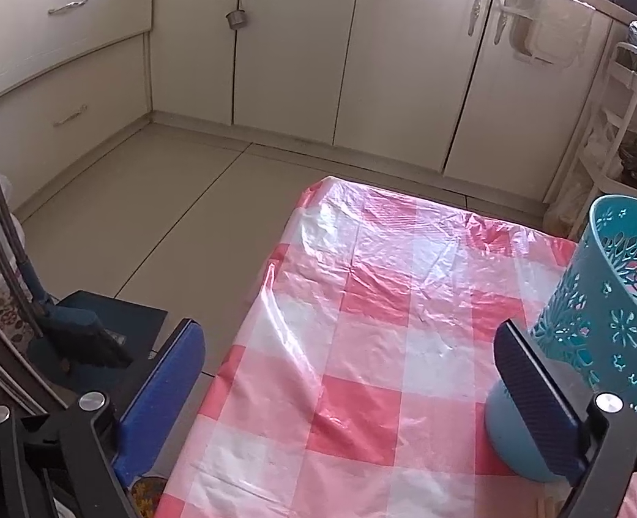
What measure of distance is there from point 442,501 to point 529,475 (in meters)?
0.062

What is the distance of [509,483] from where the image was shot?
19.2cm

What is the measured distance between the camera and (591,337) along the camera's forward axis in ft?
0.422

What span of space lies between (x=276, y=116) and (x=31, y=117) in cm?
78.8

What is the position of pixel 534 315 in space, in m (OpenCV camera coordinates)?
(0.194, 0.056, 0.301)

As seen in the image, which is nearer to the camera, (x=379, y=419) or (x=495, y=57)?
(x=379, y=419)

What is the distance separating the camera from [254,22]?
0.968 meters

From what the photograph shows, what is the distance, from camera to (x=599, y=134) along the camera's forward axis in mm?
772

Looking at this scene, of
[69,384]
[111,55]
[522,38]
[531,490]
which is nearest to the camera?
[531,490]

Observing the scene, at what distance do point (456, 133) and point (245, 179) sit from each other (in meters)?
0.665

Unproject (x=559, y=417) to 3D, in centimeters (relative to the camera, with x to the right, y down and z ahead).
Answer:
(5.3, 3.7, 6.7)

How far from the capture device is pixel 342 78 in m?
1.031

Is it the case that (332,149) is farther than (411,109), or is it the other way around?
(332,149)

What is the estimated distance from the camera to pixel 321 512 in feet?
0.584

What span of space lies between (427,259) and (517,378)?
0.254m

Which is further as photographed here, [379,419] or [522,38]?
[522,38]

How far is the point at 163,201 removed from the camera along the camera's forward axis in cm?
102.7

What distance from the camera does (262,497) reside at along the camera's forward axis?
0.592 feet

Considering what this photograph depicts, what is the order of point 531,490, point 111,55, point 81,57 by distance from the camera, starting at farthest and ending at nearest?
point 111,55 > point 81,57 > point 531,490

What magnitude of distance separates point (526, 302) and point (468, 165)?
90.0cm

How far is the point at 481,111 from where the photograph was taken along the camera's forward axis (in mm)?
964

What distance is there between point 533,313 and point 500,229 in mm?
115

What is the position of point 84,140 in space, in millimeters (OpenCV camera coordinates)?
(-768, -357, 1009)
